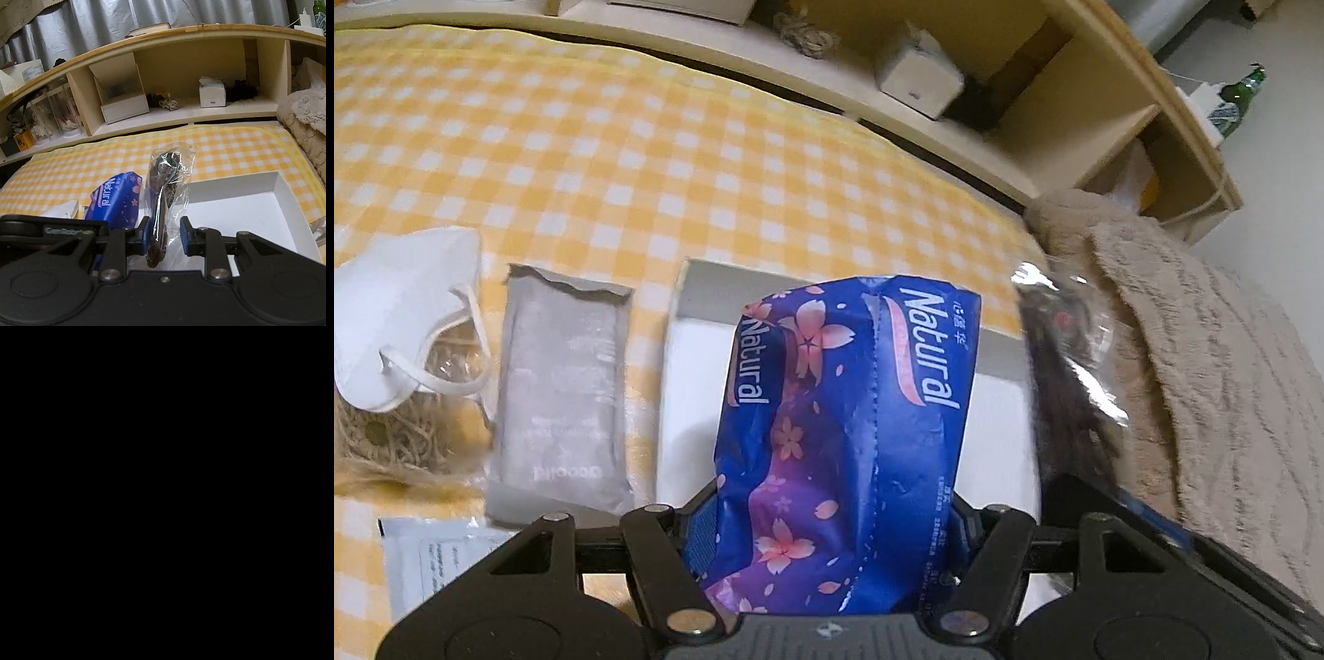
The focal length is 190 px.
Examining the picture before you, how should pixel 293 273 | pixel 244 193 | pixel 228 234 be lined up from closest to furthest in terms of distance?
pixel 293 273
pixel 228 234
pixel 244 193

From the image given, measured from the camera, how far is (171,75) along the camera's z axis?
2.368 ft

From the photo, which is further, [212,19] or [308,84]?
[212,19]

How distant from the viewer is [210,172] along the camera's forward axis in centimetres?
40.5

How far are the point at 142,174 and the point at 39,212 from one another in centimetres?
30.6

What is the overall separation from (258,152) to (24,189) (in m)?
0.73

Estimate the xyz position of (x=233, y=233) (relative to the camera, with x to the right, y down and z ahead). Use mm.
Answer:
(118, 116, 279)

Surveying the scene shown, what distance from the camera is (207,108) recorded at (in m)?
0.62

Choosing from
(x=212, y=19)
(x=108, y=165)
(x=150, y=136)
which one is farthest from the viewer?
(x=212, y=19)

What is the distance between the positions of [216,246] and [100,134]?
631mm

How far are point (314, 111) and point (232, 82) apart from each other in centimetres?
46.3

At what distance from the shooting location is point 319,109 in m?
0.30

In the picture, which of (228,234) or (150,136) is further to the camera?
(150,136)

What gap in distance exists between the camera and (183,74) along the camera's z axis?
2.351 feet

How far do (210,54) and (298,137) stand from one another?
1.604 feet

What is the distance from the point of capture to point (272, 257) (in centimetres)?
5.7

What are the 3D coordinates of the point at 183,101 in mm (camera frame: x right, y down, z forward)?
(84, -252, 730)

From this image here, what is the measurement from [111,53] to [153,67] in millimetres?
270

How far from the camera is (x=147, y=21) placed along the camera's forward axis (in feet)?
2.12

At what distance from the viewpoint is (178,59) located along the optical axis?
68.2 cm

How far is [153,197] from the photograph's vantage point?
0.15 meters

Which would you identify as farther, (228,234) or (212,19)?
(212,19)

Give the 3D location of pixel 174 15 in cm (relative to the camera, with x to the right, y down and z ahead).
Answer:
(4.4, -64.2, 61.8)
